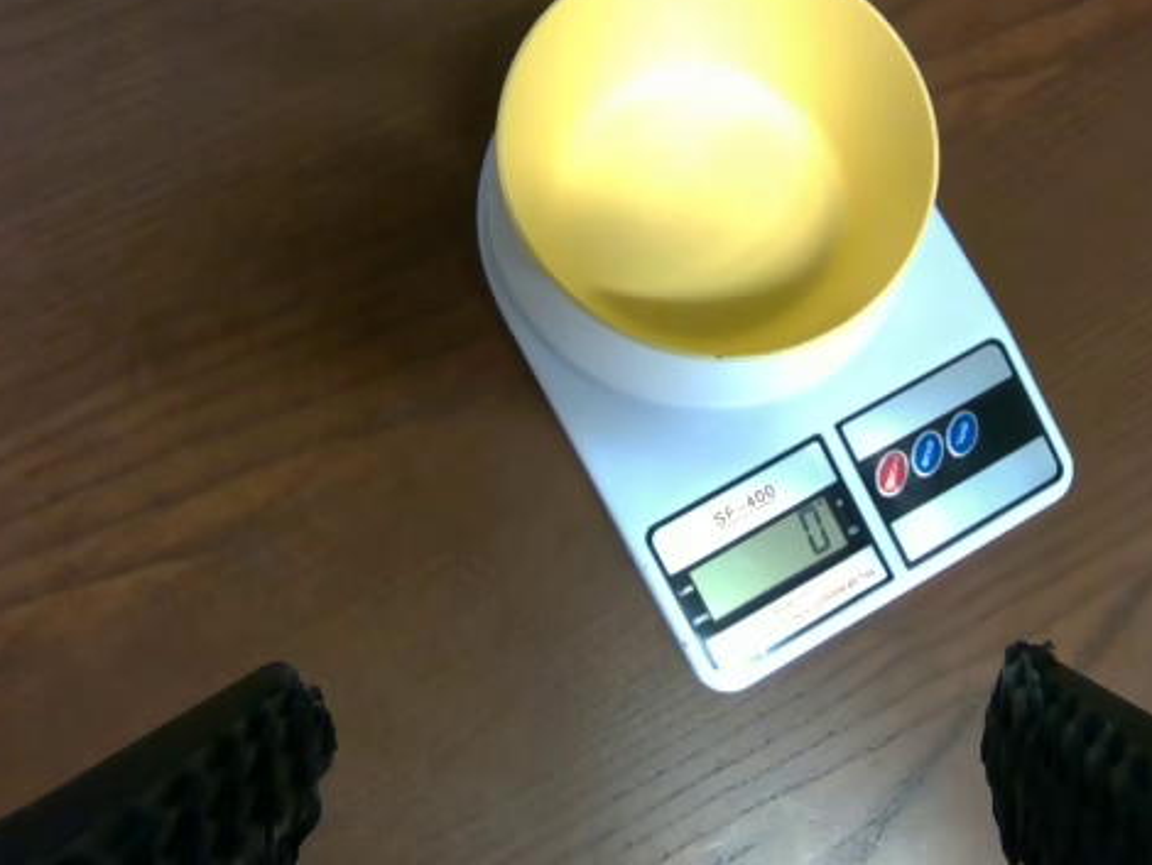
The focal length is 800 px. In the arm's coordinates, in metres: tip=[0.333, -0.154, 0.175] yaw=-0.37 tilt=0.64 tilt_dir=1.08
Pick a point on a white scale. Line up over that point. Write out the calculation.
White scale: at (849, 535)
Going straight down, the gripper lands at: (608, 619)
Gap right in the image ≈ 0.079 m
Gap up in the image ≈ 0.029 m
Image right, in the arm's axes = (cos(yaw), sin(yaw)) = (cos(-0.37), sin(-0.37)) = (0.932, -0.362)
Image up, in the arm's axes = (-sin(yaw), cos(yaw)) = (0.362, 0.932)
Move = gap right · image right + gap up · image up = 0.079 · (0.932, -0.362) + 0.029 · (0.362, 0.932) = (0.084, -0.002) m
New position = tip + move = (0.333, -0.154) + (0.084, -0.002) = (0.417, -0.156) m
Distance to move = √(0.084² + (-0.002)²) = 0.084 m
Lined up to begin with (within 0.02 m)? 0.084 ≥ 0.02, so no
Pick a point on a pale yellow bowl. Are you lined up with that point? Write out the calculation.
Pale yellow bowl: at (714, 165)
Going straight down, the gripper lands at: (608, 619)
Gap right in the image ≈ 0.030 m
Gap up in the image ≈ 0.144 m
Image right, in the arm's axes = (cos(yaw), sin(yaw)) = (cos(-0.37), sin(-0.37)) = (0.932, -0.362)
Image up, in the arm's axes = (-sin(yaw), cos(yaw)) = (0.362, 0.932)
Move = gap right · image right + gap up · image up = 0.030 · (0.932, -0.362) + 0.144 · (0.362, 0.932) = (0.080, 0.123) m
New position = tip + move = (0.333, -0.154) + (0.080, 0.123) = (0.413, -0.031) m
Distance to move = √(0.080² + 0.123²) = 0.147 m
Lined up (within 0.02 m)? 0.147 ≥ 0.02, so no
